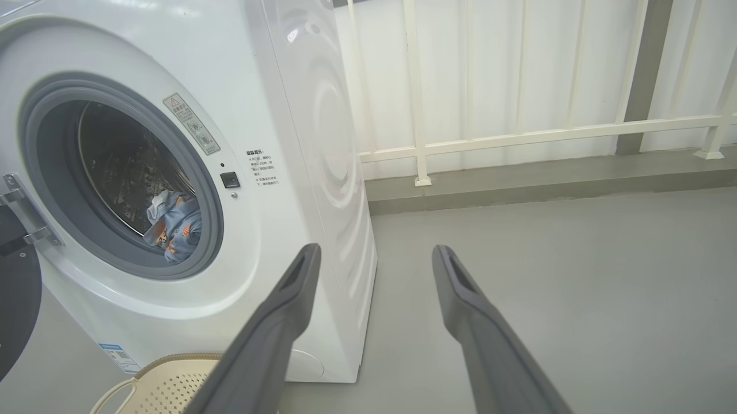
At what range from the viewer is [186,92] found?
1.104 feet

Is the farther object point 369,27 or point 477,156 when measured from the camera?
point 477,156

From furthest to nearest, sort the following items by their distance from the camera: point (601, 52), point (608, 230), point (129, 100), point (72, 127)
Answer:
1. point (601, 52)
2. point (608, 230)
3. point (72, 127)
4. point (129, 100)

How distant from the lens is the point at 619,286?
0.693m

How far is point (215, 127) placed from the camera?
0.356 metres

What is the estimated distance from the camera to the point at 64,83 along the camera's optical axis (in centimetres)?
35.0

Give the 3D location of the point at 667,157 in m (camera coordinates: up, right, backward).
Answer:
(0.307, 1.299, -1.138)

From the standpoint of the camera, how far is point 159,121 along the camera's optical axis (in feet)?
1.184

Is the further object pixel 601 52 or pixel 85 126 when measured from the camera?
pixel 601 52

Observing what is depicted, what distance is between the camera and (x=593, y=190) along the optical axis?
108.3 cm

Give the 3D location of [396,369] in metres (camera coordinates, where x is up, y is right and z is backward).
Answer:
(-0.305, 0.068, -0.607)

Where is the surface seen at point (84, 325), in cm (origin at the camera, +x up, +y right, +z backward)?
(-21.2, -61.3, -59.6)

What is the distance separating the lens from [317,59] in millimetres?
488

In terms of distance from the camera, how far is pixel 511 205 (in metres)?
1.154

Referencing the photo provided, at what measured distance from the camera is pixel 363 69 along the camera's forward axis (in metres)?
1.185

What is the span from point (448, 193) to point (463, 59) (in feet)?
1.769

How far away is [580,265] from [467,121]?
2.406 feet

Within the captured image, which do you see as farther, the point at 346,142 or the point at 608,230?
the point at 608,230

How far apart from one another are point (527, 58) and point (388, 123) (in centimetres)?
59.5

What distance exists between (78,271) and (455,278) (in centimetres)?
73.1

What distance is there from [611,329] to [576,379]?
171 mm

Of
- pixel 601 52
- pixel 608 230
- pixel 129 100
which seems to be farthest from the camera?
pixel 601 52

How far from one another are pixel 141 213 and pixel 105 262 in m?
0.112
